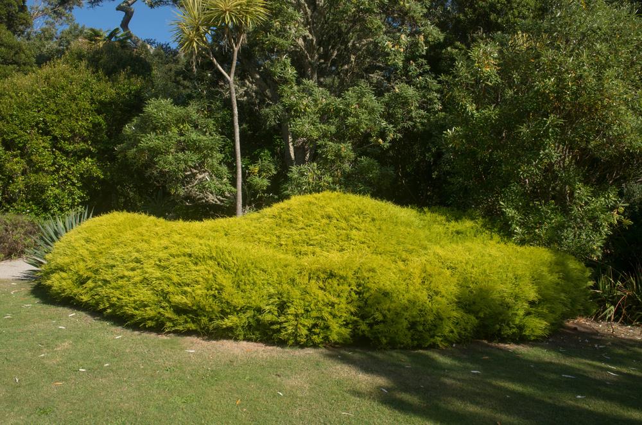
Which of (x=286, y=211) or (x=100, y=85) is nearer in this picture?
(x=286, y=211)

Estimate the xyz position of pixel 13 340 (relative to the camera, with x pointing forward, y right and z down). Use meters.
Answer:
(5.34, -3.15, 1.31)

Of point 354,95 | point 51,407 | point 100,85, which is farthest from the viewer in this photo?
point 100,85

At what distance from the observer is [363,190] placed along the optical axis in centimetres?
922

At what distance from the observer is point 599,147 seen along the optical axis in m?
7.13

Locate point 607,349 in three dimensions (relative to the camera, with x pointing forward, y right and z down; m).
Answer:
(5.69, 3.13, 1.50)

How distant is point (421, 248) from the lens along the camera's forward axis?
6.27 m

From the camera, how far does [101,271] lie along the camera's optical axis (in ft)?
20.2

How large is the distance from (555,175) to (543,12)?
4.32 meters

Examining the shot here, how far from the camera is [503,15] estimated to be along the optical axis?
10.6 metres

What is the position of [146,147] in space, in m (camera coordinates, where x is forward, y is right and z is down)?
(9.20, -3.08, -1.15)

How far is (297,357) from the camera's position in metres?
4.95

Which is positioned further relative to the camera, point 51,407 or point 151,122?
point 151,122

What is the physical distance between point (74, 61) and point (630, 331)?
1438 centimetres

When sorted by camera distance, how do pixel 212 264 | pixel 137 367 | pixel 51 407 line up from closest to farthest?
1. pixel 51 407
2. pixel 137 367
3. pixel 212 264

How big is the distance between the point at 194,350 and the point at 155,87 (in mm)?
7815

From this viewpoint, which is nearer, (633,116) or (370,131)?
(633,116)

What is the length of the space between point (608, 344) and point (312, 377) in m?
3.63

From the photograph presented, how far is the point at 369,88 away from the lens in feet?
32.2

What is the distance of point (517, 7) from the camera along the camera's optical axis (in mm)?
10422

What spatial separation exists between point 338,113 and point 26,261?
5864 millimetres

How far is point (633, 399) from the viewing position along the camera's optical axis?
4242 mm

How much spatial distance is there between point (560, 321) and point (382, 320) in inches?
91.9
